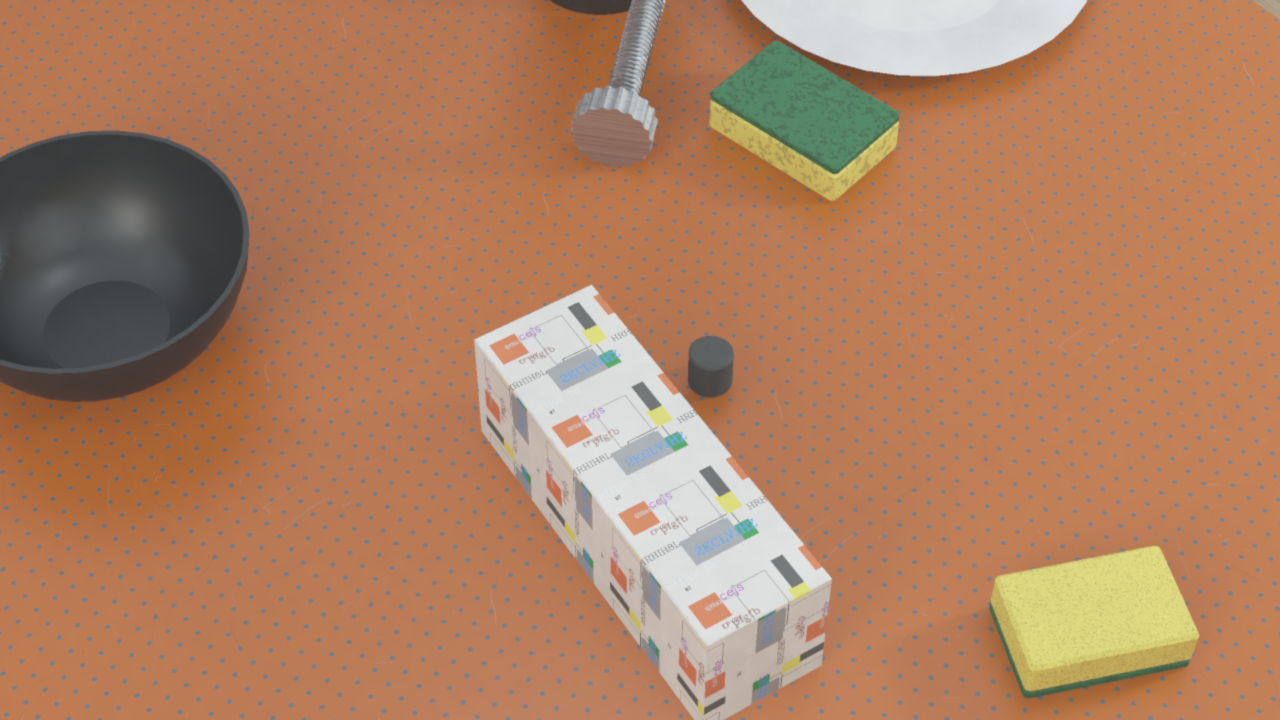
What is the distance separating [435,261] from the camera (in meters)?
1.29

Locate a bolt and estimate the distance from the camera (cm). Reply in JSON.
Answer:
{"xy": [620, 106], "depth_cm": 130.2}

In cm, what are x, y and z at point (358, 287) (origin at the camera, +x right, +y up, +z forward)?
(-15.6, 4.0, 127.7)

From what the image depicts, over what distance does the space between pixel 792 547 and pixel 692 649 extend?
0.07 meters

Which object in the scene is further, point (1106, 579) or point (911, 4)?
point (911, 4)

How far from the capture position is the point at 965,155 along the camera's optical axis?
1344 millimetres

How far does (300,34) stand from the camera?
1407mm

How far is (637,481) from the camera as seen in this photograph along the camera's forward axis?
1.10 m

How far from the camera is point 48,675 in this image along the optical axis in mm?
1118

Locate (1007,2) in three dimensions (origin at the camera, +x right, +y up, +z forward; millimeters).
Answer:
(227, 220, 1419)

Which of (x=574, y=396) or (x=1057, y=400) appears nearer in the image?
(x=574, y=396)

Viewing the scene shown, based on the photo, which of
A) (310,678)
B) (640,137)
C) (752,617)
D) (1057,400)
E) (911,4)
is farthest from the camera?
(911,4)

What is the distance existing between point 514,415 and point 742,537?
0.14 meters

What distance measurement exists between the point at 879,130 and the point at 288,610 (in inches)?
17.28

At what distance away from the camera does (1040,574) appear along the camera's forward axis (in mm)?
1123

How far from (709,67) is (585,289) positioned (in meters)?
0.27

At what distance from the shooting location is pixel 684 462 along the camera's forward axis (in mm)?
1105

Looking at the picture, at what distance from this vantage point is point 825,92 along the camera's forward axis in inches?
52.59

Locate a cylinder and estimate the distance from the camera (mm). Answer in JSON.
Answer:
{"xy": [710, 366], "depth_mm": 1210}
